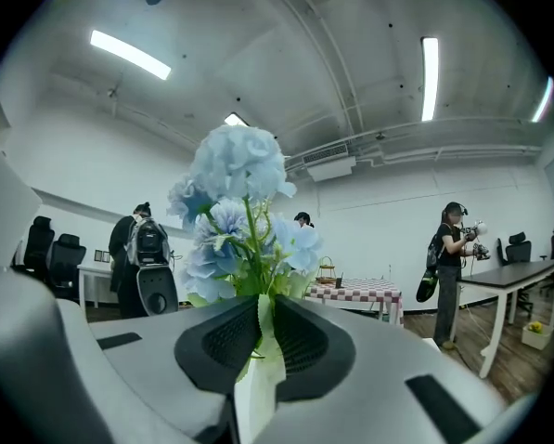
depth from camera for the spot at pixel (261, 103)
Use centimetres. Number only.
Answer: 197.9
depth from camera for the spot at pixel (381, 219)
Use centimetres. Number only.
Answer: 250.5
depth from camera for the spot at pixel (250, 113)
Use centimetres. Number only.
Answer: 214.1
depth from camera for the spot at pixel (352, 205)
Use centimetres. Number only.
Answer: 290.8
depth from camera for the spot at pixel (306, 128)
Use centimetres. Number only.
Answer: 251.3
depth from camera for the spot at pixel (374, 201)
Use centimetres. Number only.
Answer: 264.8
